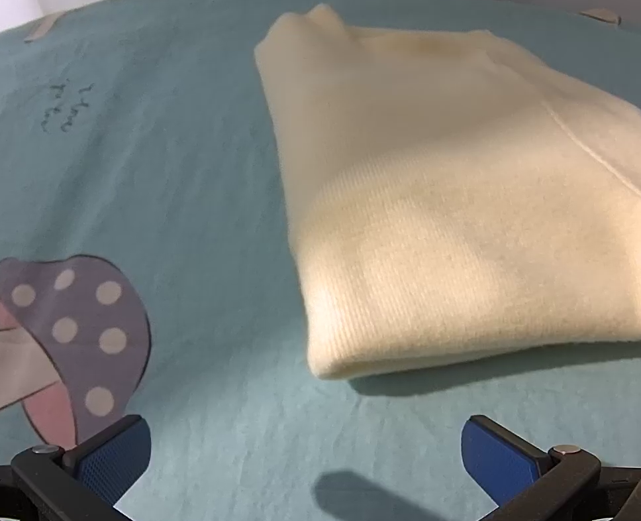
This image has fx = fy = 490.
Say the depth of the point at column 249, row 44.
39.2 cm
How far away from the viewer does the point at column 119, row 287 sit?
25.3 cm
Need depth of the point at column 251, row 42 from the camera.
39.4 cm
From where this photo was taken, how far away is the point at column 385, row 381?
21.4 cm
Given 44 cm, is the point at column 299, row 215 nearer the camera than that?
Yep
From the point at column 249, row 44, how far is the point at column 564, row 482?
40.2 cm
